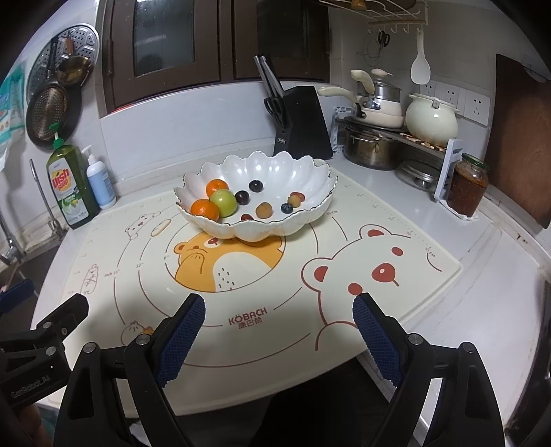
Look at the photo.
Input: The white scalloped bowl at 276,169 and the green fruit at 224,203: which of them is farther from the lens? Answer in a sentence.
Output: That would be the white scalloped bowl.
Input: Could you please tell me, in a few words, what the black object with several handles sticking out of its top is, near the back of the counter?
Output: A knife block
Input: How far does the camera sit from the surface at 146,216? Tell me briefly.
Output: Close to 405 mm.
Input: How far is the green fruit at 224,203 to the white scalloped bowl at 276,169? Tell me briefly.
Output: Somewhere around 173 mm.
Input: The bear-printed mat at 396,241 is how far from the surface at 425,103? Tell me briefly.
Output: roughly 395 mm
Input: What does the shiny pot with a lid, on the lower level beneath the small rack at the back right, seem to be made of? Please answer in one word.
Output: Metal
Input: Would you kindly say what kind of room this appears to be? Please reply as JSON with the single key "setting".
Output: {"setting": "kitchen"}
